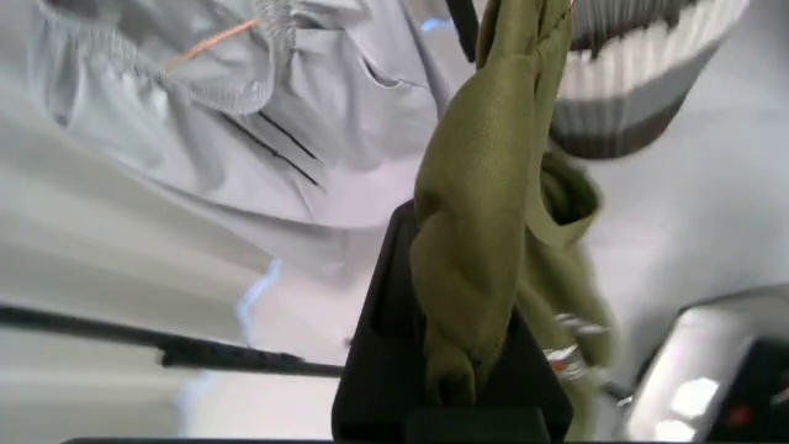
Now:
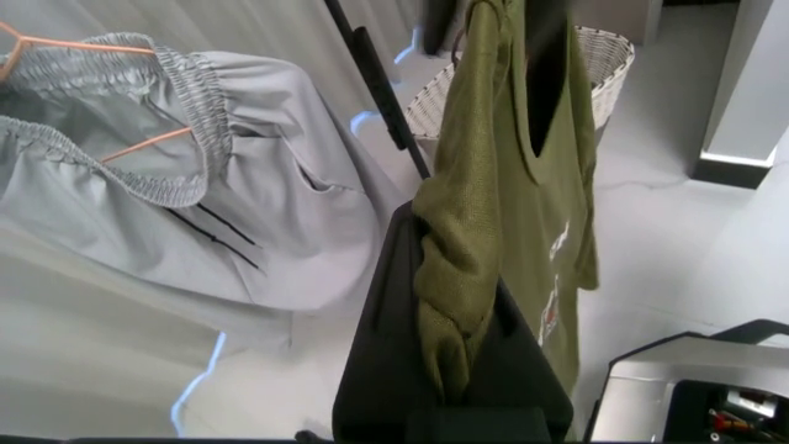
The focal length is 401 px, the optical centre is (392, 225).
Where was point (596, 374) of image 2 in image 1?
[660, 317]
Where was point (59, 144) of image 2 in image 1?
[120, 51]
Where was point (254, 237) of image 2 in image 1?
[315, 150]
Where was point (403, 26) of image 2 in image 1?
out of view
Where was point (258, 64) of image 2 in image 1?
out of view
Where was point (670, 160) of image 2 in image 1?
out of view
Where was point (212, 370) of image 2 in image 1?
[273, 276]
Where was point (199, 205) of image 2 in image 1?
[261, 113]
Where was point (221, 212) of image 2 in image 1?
[283, 123]
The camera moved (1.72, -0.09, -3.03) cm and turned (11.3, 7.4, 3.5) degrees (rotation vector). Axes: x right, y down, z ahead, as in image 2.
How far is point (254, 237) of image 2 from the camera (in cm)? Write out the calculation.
Same point in image 1: (315, 150)
Lens distortion: small
With the camera's turn undone = (315, 150) rotated by (-11.3, -7.4, -3.5) degrees = (259, 235)
Shift in x = 259 - 254 = 5 px, too small to triangulate
Estimated depth ≈ 57.6 cm
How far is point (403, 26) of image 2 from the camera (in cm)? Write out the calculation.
Same point in image 1: out of view, so can't triangulate
Estimated depth ≈ 185.7 cm
